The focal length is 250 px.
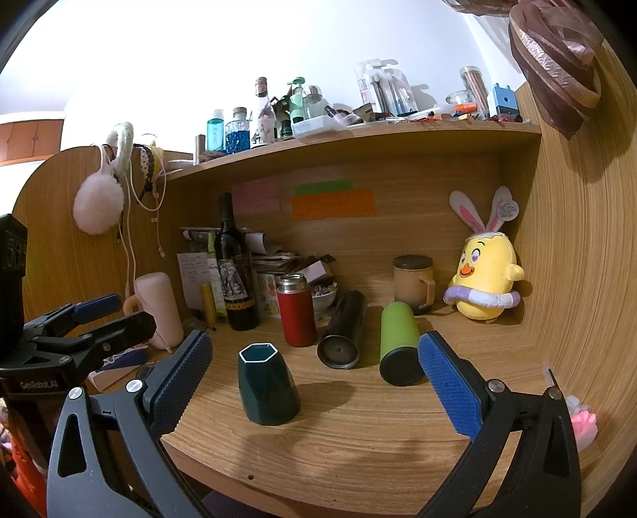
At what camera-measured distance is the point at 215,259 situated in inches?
20.49

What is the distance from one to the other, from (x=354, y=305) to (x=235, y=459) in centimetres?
33.4

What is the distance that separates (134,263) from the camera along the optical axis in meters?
0.425

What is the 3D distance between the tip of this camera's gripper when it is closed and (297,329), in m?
0.305

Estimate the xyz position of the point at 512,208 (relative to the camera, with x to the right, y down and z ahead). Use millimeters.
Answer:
(403, -113, 369)

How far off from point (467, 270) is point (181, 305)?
0.667 m

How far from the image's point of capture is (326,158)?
1.547 ft

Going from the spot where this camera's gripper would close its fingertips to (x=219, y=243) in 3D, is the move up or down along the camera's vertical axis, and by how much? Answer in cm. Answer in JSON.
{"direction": "up", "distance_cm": 8.0}

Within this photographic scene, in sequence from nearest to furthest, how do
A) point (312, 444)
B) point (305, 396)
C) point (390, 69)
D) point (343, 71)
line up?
point (312, 444) → point (305, 396) → point (390, 69) → point (343, 71)

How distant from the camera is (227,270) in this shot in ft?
1.568

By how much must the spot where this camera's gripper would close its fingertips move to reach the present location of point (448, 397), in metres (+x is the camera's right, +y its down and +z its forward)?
(0.050, 0.013, -0.056)

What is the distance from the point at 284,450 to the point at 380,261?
1.531 feet

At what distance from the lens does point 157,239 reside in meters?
0.493

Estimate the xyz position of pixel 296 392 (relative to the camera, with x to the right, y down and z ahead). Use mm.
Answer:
(-22, 161, 281)

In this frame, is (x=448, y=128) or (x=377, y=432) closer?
(x=377, y=432)

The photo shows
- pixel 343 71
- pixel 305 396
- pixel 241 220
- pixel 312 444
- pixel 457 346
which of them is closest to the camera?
pixel 312 444

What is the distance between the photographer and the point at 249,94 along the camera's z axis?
1.912 ft

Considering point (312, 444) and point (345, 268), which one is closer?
point (312, 444)

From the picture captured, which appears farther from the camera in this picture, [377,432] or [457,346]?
[457,346]

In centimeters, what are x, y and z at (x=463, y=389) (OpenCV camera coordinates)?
(5.1, 4.2, 6.4)

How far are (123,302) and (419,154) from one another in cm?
71.2

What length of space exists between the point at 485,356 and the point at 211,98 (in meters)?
0.979

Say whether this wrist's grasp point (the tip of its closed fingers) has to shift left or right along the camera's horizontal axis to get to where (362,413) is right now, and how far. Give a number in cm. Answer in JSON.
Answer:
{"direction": "right", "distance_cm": 5.9}

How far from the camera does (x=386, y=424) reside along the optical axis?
234 mm

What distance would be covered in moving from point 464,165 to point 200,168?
0.571 metres

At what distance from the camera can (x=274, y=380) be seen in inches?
9.82

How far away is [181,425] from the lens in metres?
0.237
